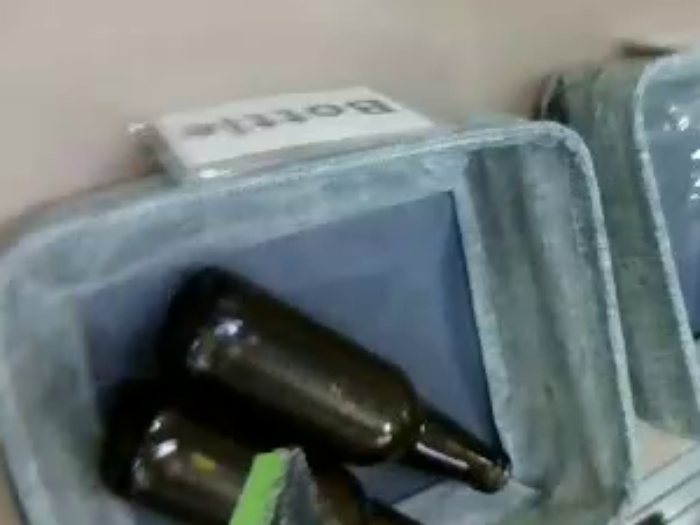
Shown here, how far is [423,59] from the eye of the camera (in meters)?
0.447

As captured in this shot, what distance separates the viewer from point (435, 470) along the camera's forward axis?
0.419 meters

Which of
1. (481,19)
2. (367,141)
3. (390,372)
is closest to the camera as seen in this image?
(367,141)

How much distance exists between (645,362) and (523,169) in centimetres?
12.9

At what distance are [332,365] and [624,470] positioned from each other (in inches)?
6.81

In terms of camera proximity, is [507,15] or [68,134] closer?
[68,134]

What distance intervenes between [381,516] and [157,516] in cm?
11.2

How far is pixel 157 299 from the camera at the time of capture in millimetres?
383

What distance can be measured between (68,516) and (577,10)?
401mm

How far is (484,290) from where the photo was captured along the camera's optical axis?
46.2 cm

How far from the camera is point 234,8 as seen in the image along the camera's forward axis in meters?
0.397

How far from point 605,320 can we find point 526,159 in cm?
9.1

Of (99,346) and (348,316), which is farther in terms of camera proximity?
(348,316)

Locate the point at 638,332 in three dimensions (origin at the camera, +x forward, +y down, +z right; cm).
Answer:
(44.0, 3.9, 15.5)

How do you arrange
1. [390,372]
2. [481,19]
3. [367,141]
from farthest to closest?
[481,19] → [390,372] → [367,141]

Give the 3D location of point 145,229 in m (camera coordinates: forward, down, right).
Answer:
(0.377, -0.014, -0.093)

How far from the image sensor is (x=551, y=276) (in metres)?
0.427

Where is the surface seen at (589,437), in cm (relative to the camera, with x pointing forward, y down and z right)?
(43.8, 9.6, 12.7)

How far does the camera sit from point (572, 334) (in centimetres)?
42.8

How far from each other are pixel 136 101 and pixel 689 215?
0.363m

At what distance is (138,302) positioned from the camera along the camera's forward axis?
379 millimetres

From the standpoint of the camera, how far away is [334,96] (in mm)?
404

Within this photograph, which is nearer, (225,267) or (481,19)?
(225,267)
